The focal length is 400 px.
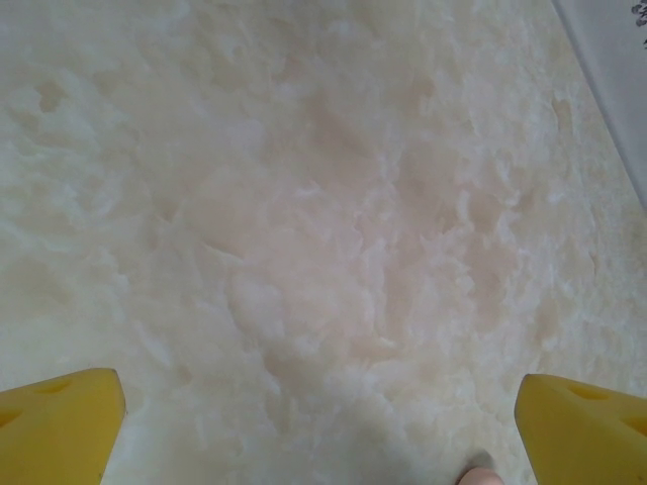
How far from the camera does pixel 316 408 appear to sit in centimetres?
25.0

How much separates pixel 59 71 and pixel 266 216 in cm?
12.0

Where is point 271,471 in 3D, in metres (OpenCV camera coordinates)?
(-0.027, 0.135, 0.236)

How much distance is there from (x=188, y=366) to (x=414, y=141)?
208 mm

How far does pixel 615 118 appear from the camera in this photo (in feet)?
1.40

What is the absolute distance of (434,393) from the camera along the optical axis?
300 mm

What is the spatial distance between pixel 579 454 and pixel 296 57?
0.757 feet

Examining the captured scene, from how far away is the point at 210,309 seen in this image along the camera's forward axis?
216mm

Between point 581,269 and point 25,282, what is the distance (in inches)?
17.82

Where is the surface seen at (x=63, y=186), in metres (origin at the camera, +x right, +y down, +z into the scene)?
(-0.116, -0.027, 0.181)

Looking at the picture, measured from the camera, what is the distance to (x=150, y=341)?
0.20 meters

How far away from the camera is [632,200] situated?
1.451 feet

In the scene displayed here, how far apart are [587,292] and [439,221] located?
0.22 m

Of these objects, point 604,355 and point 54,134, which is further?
point 604,355

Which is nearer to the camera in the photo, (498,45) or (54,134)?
(54,134)

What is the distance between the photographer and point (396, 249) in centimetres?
27.8

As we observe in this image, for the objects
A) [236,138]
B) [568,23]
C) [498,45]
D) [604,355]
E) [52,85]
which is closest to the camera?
[52,85]

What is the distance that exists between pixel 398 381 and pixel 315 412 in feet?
0.22

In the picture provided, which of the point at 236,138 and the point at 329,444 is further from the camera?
the point at 329,444

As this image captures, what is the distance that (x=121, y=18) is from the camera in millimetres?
190

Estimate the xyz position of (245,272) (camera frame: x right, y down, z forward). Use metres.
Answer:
(-0.040, 0.015, 0.225)

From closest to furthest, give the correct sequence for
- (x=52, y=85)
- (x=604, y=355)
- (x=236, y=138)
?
(x=52, y=85), (x=236, y=138), (x=604, y=355)

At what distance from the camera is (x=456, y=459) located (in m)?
0.32
